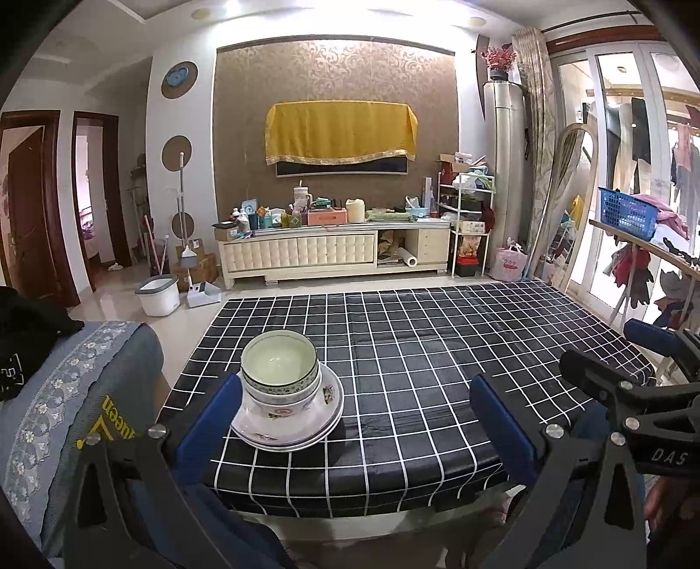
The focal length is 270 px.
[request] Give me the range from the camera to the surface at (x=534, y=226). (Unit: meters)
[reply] 1.867 m
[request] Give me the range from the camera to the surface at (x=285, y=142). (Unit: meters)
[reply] 1.740 m
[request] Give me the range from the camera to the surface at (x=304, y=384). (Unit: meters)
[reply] 0.315 m
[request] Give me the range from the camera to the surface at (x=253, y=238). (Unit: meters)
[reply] 1.735 m
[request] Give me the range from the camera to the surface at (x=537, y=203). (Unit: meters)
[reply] 1.785 m
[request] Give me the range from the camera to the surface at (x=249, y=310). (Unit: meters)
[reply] 0.695 m
